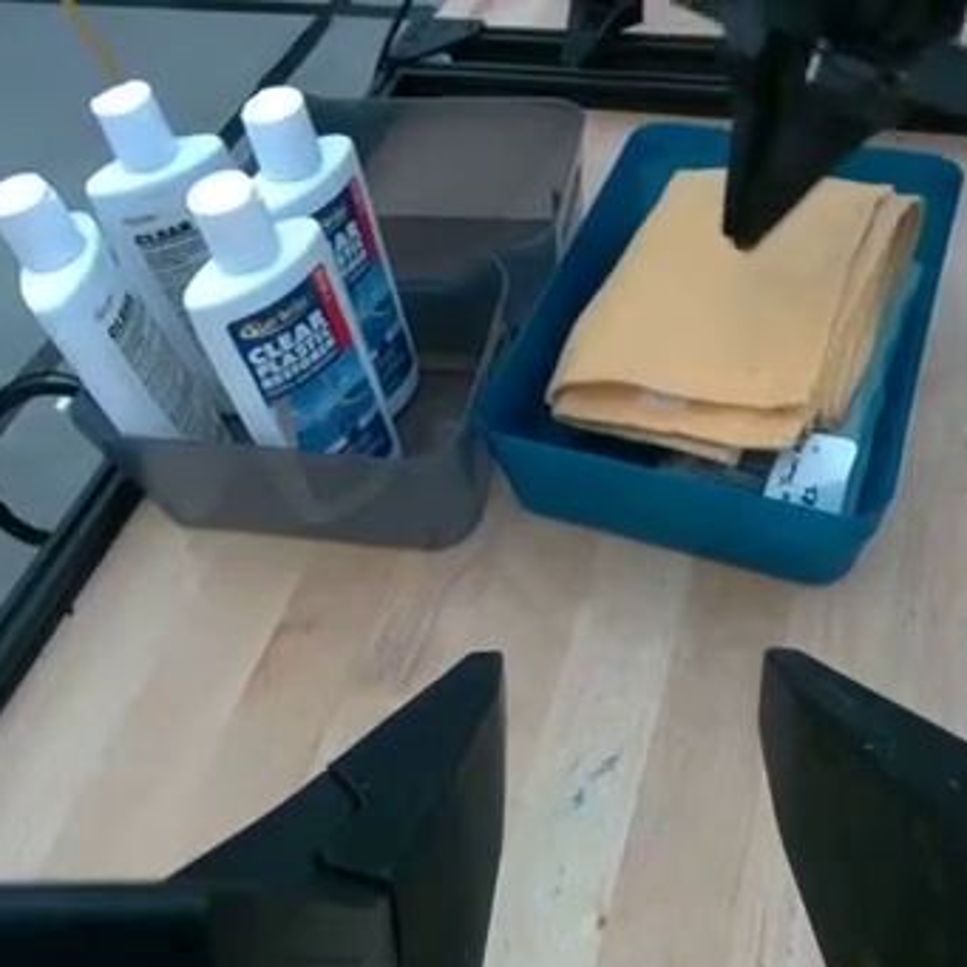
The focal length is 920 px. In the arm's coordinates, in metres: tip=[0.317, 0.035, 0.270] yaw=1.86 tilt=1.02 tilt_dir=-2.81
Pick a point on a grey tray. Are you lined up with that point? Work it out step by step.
Grey tray: pixel (336, 489)
Going straight down, the gripper lands: below the picture
Offset right in the picture ≈ -0.123 m
Offset up in the picture ≈ 0.222 m
Picture right, in the arm's axes = (cos(yaw), sin(yaw)) = (cos(1.86), sin(1.86)) = (-0.285, 0.958)
Picture up, in the arm's axes = (-sin(yaw), cos(yaw)) = (-0.958, -0.285)
Move = offset right × picture right + offset up × picture up = -0.123 × (-0.285, 0.958) + 0.222 × (-0.958, -0.285) = (-0.178, -0.181) m
Target = tip + move = (0.317, 0.035) + (-0.178, -0.181) = (0.139, -0.146) m
Distance to move = √((-0.178)² + (-0.181)²) = 0.254 m
Lined up (within 0.02 m)? 0.254 ≥ 0.02, so no
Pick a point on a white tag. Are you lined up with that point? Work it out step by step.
White tag: pixel (818, 466)
Going straight down, the gripper lands: below the picture
Offset right in the picture ≈ 0.097 m
Offset up in the picture ≈ 0.223 m
Picture right, in the arm's axes = (cos(yaw), sin(yaw)) = (cos(1.86), sin(1.86)) = (-0.285, 0.958)
Picture up, in the arm's axes = (-sin(yaw), cos(yaw)) = (-0.958, -0.285)
Move = offset right × picture right + offset up × picture up = 0.097 × (-0.285, 0.958) + 0.223 × (-0.958, -0.285) = (-0.241, 0.029) m
Target = tip + move = (0.317, 0.035) + (-0.241, 0.029) = (0.076, 0.064) m
Distance to move = √((-0.241)² + 0.029²) = 0.243 m
Lined up (within 0.02 m)? 0.243 ≥ 0.02, so no
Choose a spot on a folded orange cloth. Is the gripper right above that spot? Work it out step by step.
Folded orange cloth: pixel (744, 313)
Going straight down, the gripper lands: below the picture
Offset right in the picture ≈ 0.072 m
Offset up in the picture ≈ 0.298 m
Picture right, in the arm's axes = (cos(yaw), sin(yaw)) = (cos(1.86), sin(1.86)) = (-0.285, 0.958)
Picture up, in the arm's axes = (-sin(yaw), cos(yaw)) = (-0.958, -0.285)
Move = offset right × picture right + offset up × picture up = 0.072 × (-0.285, 0.958) + 0.298 × (-0.958, -0.285) = (-0.306, -0.016) m
Target = tip + move = (0.317, 0.035) + (-0.306, -0.016) = (0.011, 0.019) m
Distance to move = √((-0.306)² + (-0.016)²) = 0.306 m
Lined up (within 0.02 m)? 0.306 ≥ 0.02, so no
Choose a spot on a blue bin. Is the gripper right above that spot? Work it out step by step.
Blue bin: pixel (676, 509)
Going straight down, the gripper lands: below the picture
Offset right in the picture ≈ 0.032 m
Offset up in the picture ≈ 0.202 m
Picture right, in the arm's axes = (cos(yaw), sin(yaw)) = (cos(1.86), sin(1.86)) = (-0.285, 0.958)
Picture up, in the arm's axes = (-sin(yaw), cos(yaw)) = (-0.958, -0.285)
Move = offset right × picture right + offset up × picture up = 0.032 × (-0.285, 0.958) + 0.202 × (-0.958, -0.285) = (-0.203, -0.027) m
Target = tip + move = (0.317, 0.035) + (-0.203, -0.027) = (0.114, 0.008) m
Distance to move = √((-0.203)² + (-0.027)²) = 0.205 m
Lined up (within 0.02 m)? 0.205 ≥ 0.02, so no
